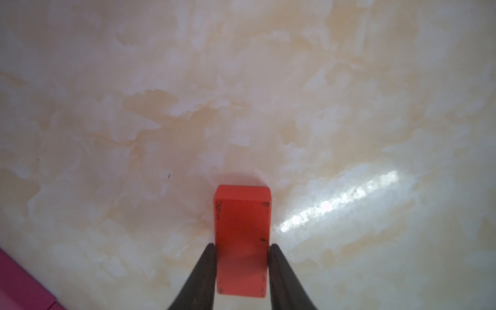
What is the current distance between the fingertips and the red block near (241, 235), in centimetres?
1.4 cm
